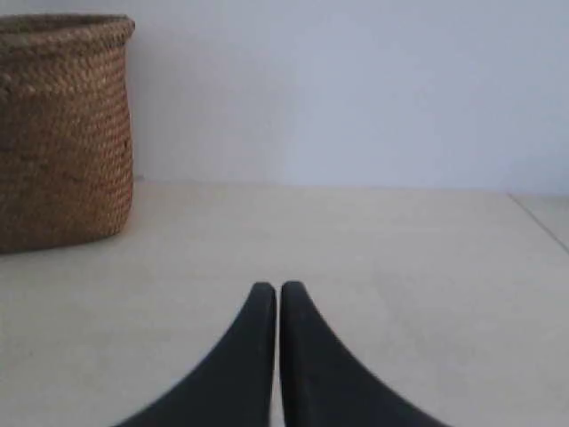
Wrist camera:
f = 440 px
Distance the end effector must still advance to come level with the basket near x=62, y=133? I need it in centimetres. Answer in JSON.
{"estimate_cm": 34.9}
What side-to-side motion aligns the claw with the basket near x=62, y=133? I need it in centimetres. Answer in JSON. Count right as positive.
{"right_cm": -22.2}
